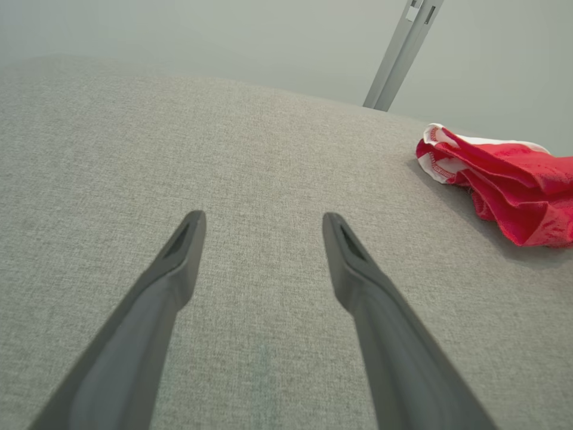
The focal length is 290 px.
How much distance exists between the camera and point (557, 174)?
0.762 ft

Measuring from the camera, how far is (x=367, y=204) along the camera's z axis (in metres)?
0.251

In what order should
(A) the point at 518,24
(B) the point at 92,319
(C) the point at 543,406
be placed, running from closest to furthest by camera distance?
(B) the point at 92,319
(C) the point at 543,406
(A) the point at 518,24

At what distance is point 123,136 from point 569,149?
114.4 cm

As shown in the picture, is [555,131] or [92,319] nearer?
[92,319]

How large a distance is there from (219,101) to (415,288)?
0.270 m

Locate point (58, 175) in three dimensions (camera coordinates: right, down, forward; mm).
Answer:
(-163, -28, 187)

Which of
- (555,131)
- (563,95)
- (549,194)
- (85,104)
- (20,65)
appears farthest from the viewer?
(555,131)

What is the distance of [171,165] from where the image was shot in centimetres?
22.3

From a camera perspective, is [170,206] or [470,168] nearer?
[170,206]

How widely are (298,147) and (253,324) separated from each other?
0.183m

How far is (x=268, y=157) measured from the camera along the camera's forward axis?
0.263 metres

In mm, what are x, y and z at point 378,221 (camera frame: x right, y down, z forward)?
(71, 5, 239)

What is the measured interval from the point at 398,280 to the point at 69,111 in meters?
0.312

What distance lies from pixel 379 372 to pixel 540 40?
3.038ft

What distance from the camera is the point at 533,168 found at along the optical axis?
23.8cm

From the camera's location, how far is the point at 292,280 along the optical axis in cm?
18.3

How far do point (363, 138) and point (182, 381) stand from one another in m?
0.296

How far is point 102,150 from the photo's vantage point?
0.708 feet

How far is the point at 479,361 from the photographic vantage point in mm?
184

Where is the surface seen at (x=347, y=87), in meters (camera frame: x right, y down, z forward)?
(0.147, -0.312, 0.721)

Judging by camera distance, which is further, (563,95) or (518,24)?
(563,95)

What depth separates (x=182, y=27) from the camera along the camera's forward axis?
1.973 ft
